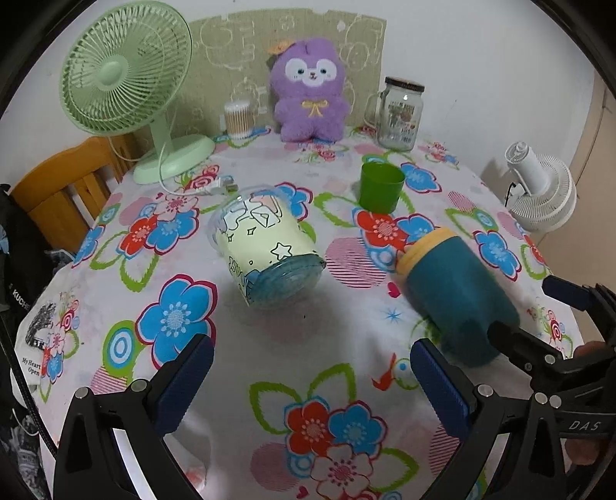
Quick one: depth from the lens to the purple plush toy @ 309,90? ~32.3 centimeters
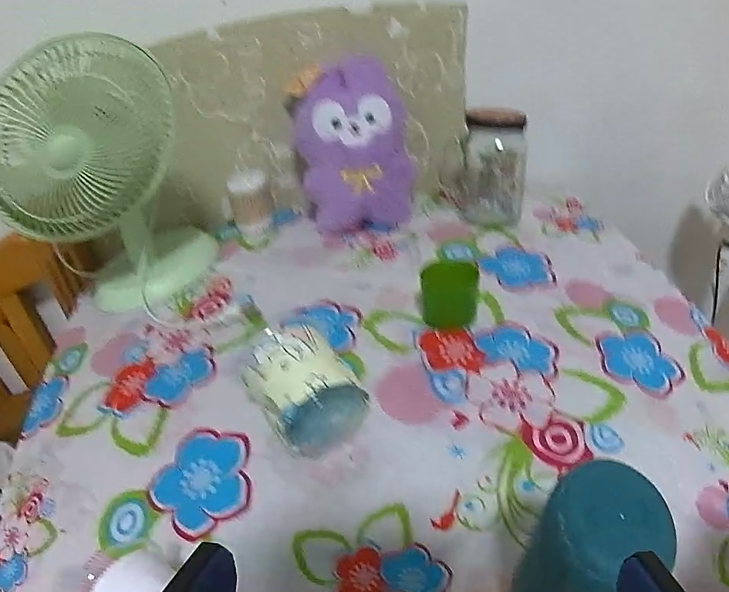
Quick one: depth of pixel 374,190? ~57.1 centimeters
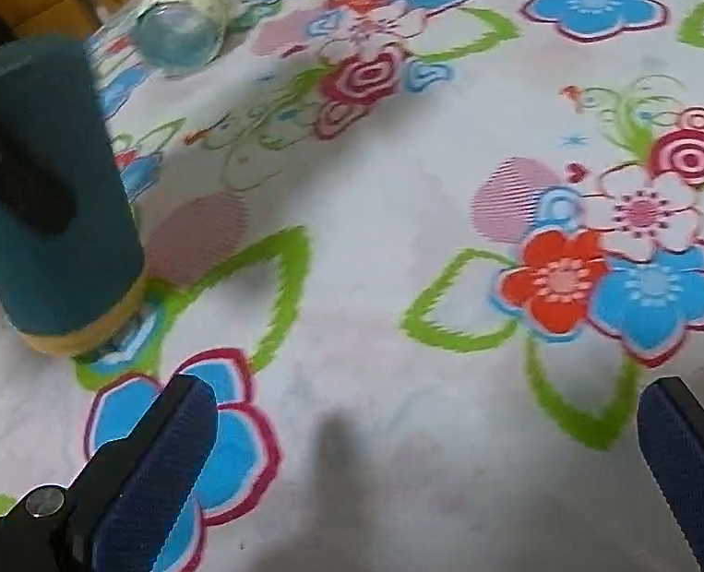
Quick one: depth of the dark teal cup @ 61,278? ~18.7 centimeters
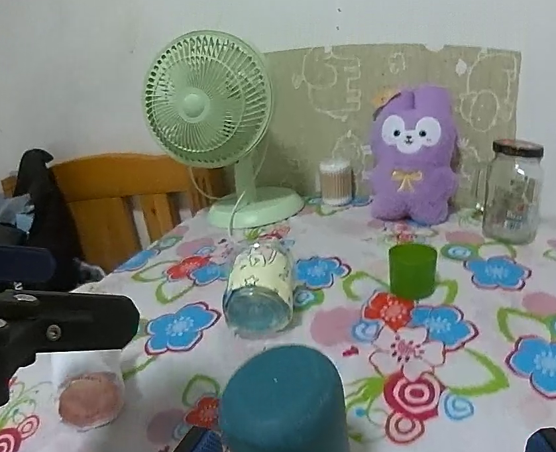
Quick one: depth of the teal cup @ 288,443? ~14.9 centimeters
